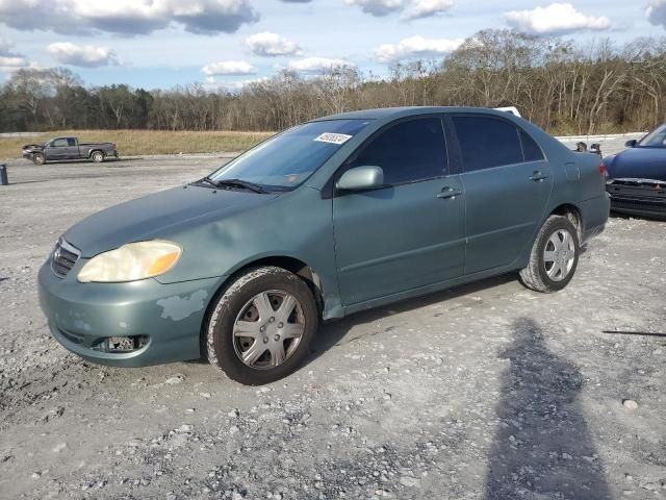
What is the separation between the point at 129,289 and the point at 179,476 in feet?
3.49

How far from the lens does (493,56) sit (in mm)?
54750

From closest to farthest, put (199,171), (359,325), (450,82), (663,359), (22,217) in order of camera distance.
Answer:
(663,359) < (359,325) < (22,217) < (199,171) < (450,82)

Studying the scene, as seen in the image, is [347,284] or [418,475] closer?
[418,475]

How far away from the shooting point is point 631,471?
2.55 m

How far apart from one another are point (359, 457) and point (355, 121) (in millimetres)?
2560

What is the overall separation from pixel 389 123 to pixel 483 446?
238 cm

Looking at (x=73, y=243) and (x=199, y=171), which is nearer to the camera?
(x=73, y=243)

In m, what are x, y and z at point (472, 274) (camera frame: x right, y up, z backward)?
(1.16, -0.20, -4.48)

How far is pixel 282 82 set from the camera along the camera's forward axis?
254ft

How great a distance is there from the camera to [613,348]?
3.89 meters

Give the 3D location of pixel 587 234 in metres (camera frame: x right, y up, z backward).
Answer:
(2.54, 0.15, -5.43)

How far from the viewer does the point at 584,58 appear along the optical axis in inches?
2126

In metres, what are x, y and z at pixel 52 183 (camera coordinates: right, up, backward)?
(-9.50, 2.24, -18.41)

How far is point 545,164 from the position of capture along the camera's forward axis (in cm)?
494

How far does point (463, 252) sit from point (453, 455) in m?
1.95

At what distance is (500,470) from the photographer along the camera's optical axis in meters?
2.58

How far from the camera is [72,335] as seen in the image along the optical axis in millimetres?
3275

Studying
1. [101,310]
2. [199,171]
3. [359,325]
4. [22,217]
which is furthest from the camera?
[199,171]

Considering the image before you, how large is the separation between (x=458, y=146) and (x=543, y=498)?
9.13ft

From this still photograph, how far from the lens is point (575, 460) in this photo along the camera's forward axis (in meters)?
2.64

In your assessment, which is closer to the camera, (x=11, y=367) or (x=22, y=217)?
(x=11, y=367)

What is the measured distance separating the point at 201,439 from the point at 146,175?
19.3 metres
